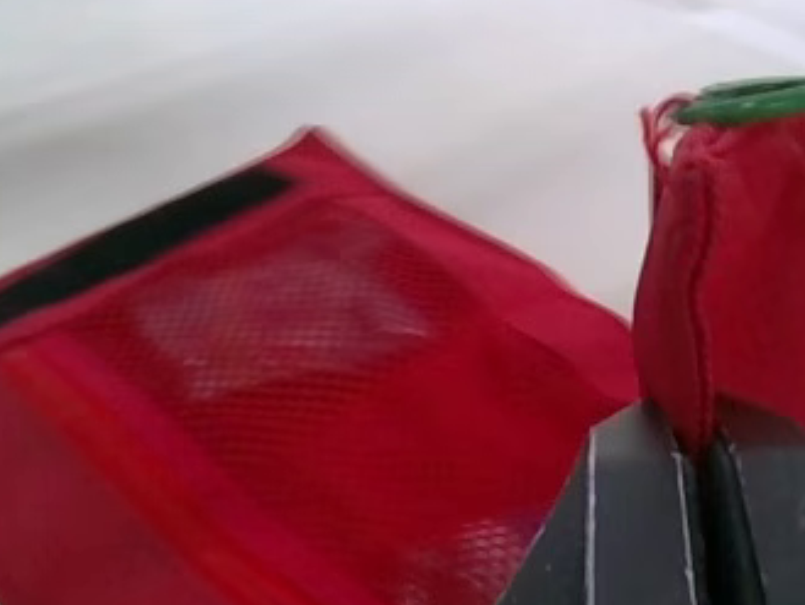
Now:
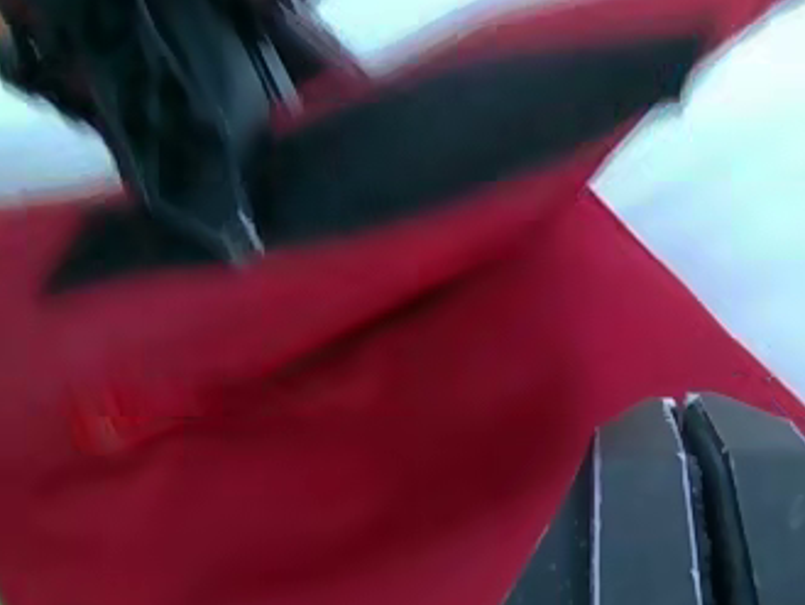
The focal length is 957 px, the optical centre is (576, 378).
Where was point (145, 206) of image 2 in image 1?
moved
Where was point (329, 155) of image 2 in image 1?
moved
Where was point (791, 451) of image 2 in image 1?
on the gripper
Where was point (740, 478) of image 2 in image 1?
on the gripper
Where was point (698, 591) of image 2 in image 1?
on the gripper
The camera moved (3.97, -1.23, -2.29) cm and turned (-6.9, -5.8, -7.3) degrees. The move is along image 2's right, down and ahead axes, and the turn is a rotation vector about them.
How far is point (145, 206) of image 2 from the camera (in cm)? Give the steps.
Match in image 1: it moved, so can't triangulate
Estimated depth ≈ 17.1 cm
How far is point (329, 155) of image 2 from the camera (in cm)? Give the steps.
Match in image 1: it moved, so can't triangulate
Estimated depth ≈ 17.0 cm
